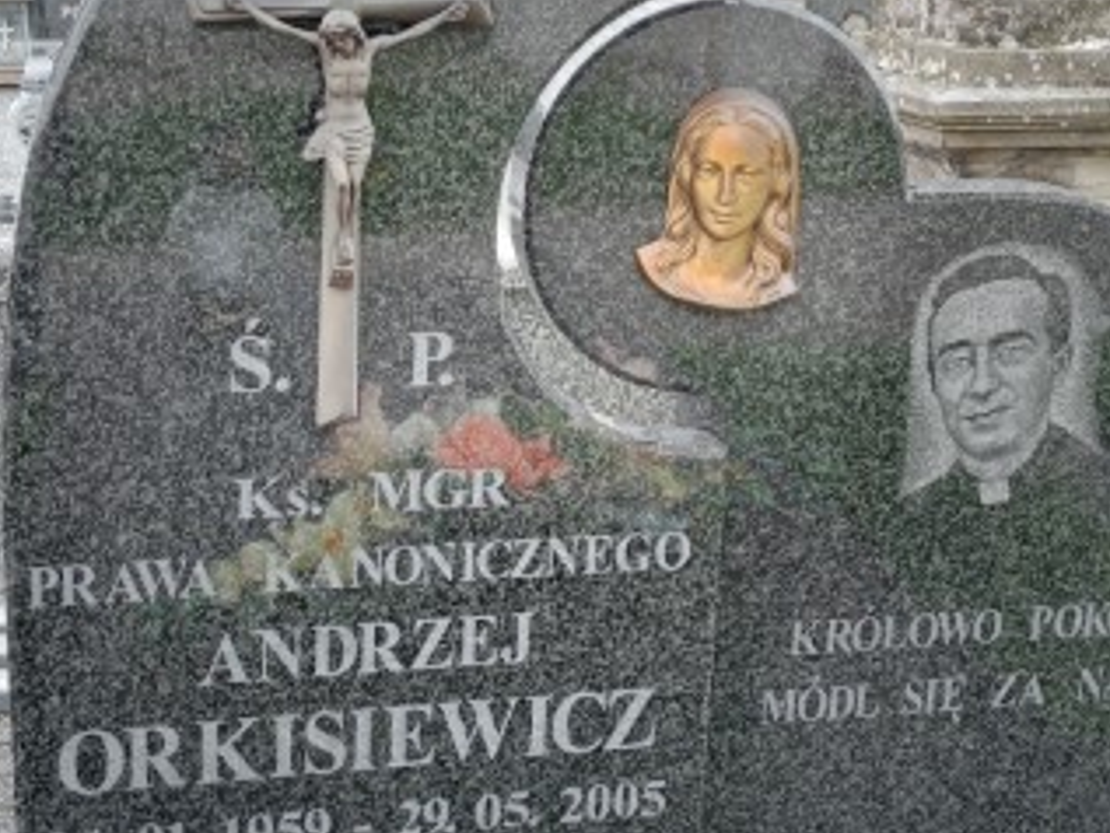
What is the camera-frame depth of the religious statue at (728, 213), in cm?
133.7
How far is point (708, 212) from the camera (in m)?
1.317
